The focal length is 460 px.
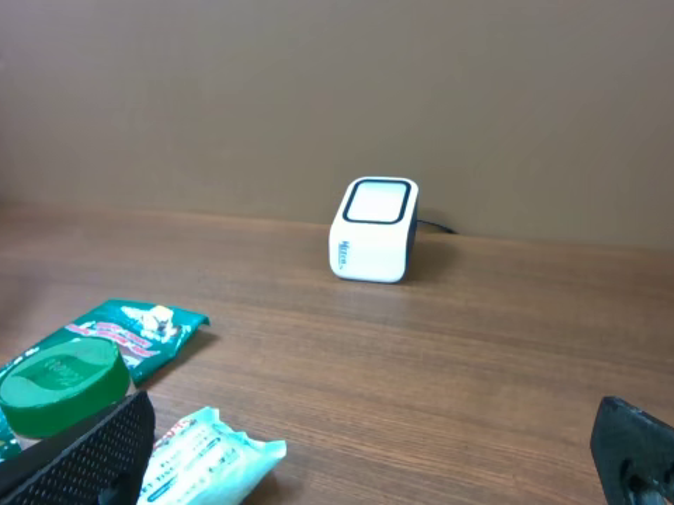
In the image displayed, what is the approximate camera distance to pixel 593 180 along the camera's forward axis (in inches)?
21.23

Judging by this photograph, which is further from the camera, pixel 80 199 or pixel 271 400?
pixel 80 199

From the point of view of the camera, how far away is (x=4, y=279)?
0.61 m

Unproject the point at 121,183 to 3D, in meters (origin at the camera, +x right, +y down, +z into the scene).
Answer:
(-0.372, -0.121, 0.819)

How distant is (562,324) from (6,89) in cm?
93.8

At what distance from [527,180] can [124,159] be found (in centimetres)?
64.4

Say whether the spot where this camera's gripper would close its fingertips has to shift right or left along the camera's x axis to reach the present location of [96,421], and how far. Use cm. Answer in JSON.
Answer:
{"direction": "left", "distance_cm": 4.9}

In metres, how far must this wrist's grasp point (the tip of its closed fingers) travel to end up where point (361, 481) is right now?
0.23

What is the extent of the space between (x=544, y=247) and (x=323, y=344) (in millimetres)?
330

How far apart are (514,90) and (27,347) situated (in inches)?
23.32

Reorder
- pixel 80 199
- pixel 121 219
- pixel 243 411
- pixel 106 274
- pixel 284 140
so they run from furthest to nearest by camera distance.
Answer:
pixel 80 199
pixel 121 219
pixel 284 140
pixel 106 274
pixel 243 411

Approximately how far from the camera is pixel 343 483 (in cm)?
29.1

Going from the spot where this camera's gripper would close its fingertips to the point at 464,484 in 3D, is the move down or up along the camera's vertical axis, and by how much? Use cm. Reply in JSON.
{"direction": "down", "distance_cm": 11.2}

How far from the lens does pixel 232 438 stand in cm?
29.1

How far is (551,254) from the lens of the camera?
55.6 centimetres

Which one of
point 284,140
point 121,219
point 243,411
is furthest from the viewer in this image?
point 121,219

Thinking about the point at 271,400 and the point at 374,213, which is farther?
the point at 374,213

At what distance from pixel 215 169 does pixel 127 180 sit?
18.6 cm

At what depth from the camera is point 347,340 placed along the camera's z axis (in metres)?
0.43

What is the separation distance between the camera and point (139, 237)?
711 millimetres

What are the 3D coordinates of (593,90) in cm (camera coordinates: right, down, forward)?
(29.4, -18.6, 49.7)

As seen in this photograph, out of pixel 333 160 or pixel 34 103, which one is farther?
pixel 34 103

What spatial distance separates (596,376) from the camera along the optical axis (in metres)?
0.36

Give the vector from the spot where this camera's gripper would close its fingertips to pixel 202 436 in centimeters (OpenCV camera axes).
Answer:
(-9.0, 8.0, 19.4)

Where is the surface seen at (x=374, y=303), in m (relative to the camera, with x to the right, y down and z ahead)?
(0.041, 0.055, 0.486)

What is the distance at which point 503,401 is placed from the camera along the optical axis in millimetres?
341

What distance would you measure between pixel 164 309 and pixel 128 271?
0.575 feet
